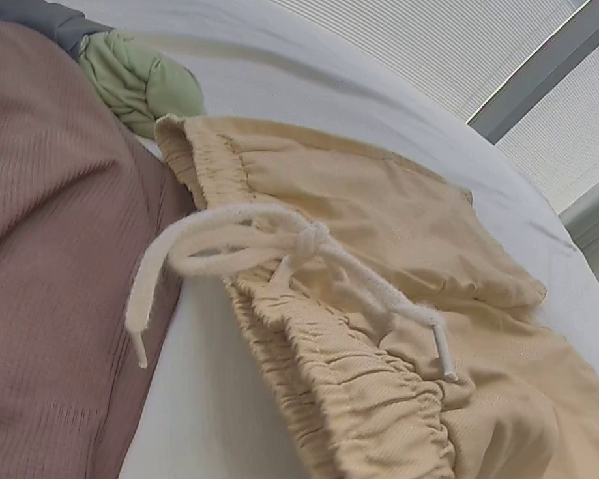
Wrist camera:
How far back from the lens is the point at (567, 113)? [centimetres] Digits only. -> 122.4
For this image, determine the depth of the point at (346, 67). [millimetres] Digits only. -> 720
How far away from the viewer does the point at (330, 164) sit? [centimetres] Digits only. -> 33.7
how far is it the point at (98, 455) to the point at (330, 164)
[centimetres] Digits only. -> 29.6
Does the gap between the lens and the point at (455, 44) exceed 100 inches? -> No.
